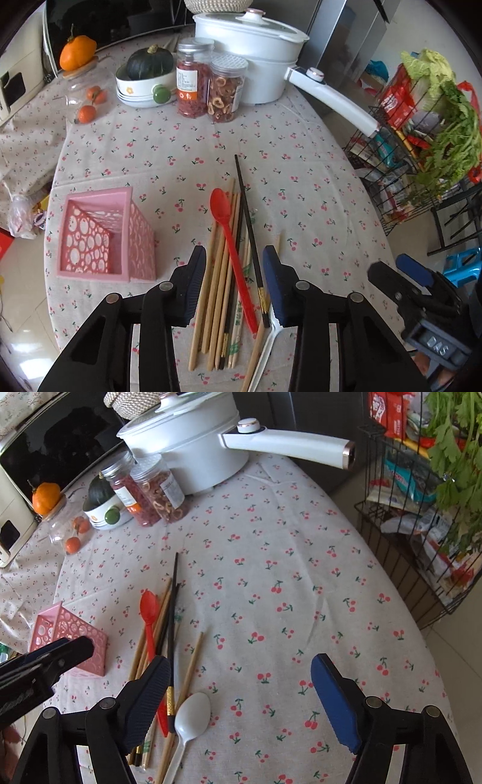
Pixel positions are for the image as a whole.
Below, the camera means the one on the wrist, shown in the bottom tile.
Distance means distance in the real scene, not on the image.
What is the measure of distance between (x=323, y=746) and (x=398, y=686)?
0.093 meters

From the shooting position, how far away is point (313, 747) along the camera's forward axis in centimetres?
16.3

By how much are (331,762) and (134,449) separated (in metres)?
0.507

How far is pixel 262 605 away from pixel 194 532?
0.177 metres

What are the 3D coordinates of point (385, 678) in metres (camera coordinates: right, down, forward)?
(0.140, 0.082, 0.174)

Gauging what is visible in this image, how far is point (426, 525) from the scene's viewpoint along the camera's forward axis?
25.4 centimetres

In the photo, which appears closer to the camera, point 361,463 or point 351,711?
point 351,711

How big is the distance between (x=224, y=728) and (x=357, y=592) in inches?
8.08

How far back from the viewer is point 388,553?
389 mm

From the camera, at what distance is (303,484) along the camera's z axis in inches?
13.52

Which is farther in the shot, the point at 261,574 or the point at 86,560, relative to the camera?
the point at 86,560

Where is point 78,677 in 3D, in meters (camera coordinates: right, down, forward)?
(-0.261, 0.133, 0.267)

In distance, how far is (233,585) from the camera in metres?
0.280

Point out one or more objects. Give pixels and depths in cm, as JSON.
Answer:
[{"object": "white plastic spoon", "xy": [193, 715], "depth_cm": 20.3}]

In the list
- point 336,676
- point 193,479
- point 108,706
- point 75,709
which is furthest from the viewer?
point 193,479

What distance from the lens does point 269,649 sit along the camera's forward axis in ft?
0.751

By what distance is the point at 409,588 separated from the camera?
14.26 inches

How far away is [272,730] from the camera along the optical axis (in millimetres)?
185
